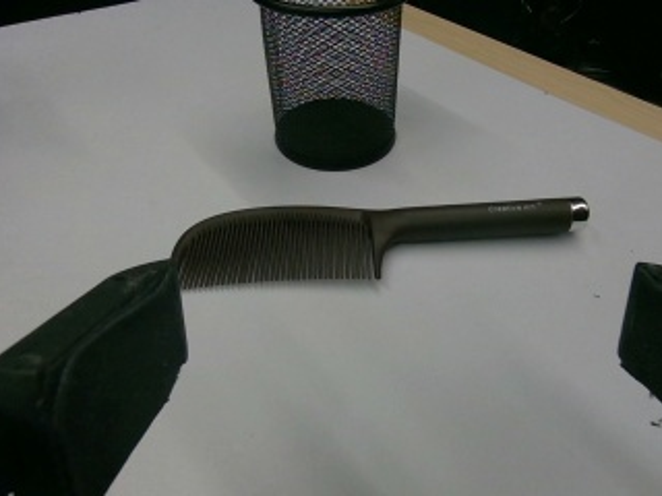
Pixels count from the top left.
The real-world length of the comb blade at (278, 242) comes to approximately 10.1 centimetres.
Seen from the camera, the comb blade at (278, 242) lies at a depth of 23.2 centimetres.
